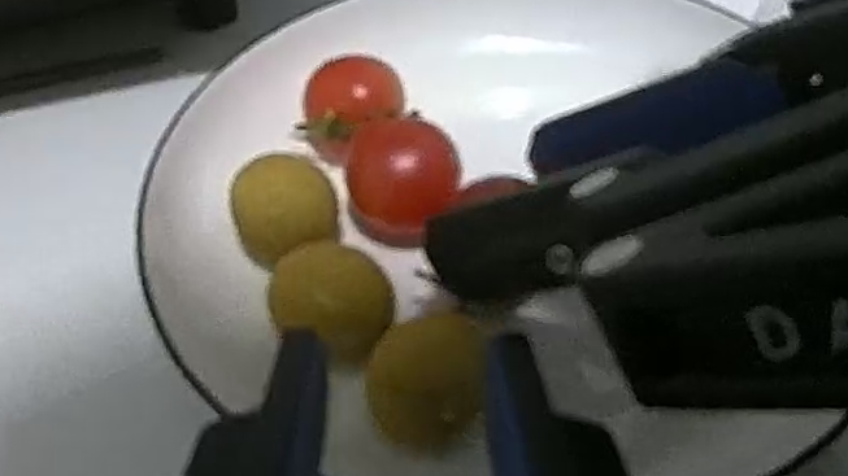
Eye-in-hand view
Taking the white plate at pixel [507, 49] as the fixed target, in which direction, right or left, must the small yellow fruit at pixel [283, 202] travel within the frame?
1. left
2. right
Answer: 2
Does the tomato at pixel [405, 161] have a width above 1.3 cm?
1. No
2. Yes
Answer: 2
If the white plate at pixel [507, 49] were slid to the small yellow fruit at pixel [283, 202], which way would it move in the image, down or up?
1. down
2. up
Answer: 1
